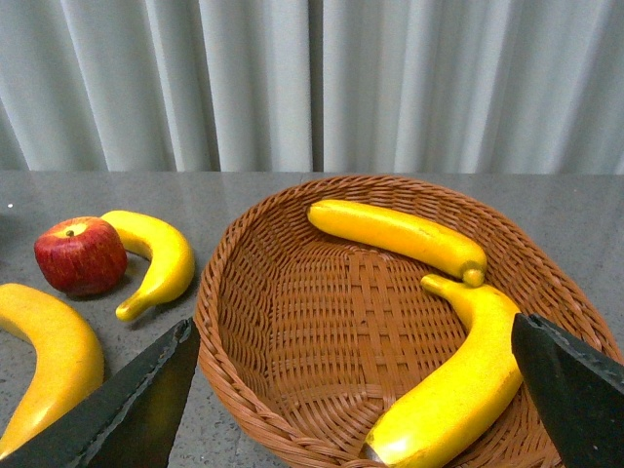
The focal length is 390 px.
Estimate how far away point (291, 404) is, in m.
0.247
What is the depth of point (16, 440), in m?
0.200
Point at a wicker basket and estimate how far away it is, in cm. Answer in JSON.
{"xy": [319, 324], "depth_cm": 31.1}
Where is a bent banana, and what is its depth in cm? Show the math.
Location: (412, 236)
Opposite edges: (314, 203), (486, 266)
Apparent size = √((486 − 314)² + (266 − 203)²) = 183 px
Real size ≈ 17.6 cm
Distance = focal length × real size ÷ apparent size = 390 × 17.6 ÷ 183 = 37.5 cm
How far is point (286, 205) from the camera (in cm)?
39.7
